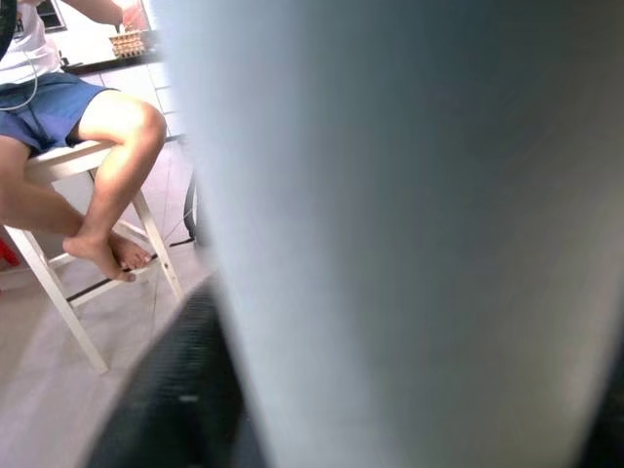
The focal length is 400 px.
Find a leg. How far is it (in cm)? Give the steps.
Location: (115, 117)
Endpoints: (89, 259), (128, 96)
Size in the image = √((128 − 89)² + (259 − 96)²) = 168 px
Physical size ≈ 43.1 cm
Distance from the camera = focal length × physical size / size in the image = 400 × 43.1 / 168 = 102.6 cm
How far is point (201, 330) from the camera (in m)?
0.066
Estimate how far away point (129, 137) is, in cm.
94.2
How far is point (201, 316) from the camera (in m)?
0.067
